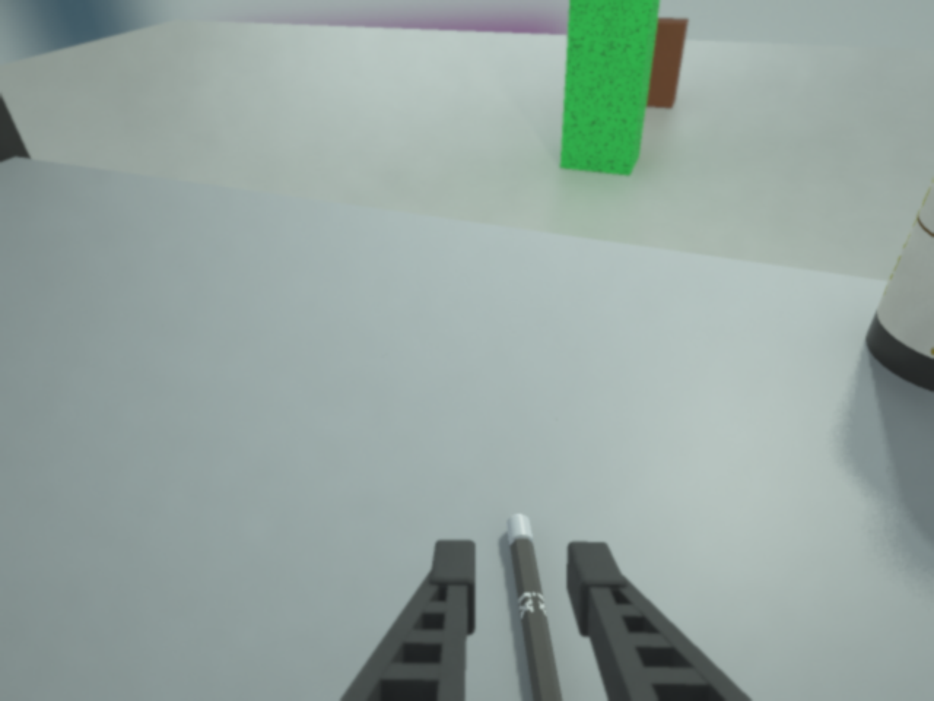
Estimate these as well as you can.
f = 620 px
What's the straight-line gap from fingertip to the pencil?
57 millimeters

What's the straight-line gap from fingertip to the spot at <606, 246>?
267 millimeters

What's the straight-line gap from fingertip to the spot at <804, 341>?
218 millimeters

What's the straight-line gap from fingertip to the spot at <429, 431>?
121 millimeters

